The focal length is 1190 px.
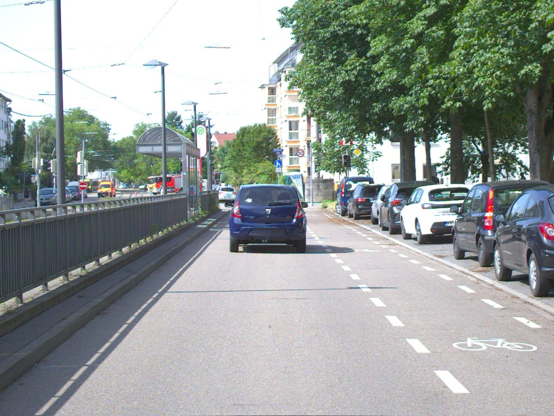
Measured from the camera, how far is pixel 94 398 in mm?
8521

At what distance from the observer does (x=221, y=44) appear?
6017cm

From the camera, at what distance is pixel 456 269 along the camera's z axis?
21.0 m

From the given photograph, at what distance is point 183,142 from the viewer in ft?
126

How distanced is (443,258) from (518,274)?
250 inches

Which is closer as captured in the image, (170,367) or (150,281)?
(170,367)

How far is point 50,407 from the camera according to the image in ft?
26.5

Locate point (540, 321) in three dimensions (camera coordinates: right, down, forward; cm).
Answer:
(301, 129, 1352)

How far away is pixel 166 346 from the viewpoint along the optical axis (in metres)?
11.2

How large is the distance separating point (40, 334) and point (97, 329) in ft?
4.06

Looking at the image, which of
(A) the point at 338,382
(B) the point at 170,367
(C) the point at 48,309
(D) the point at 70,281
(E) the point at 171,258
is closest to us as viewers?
(A) the point at 338,382

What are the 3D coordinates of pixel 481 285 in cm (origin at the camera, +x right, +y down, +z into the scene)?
(310, 116, 1791)

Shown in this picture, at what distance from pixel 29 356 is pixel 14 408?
171 centimetres

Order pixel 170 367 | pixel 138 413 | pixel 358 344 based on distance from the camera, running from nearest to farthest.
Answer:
pixel 138 413, pixel 170 367, pixel 358 344

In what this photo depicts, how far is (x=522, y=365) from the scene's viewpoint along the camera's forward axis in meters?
10.4

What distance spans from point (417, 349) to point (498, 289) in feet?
21.8

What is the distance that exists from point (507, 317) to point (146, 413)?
22.8ft

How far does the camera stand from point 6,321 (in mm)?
10801

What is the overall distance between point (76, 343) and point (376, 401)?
3.76m

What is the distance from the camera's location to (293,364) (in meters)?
10.1

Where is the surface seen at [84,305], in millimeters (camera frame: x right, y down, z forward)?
(-2159, 1093, 13349)

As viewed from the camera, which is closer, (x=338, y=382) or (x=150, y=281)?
(x=338, y=382)

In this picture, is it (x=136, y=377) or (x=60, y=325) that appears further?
(x=60, y=325)
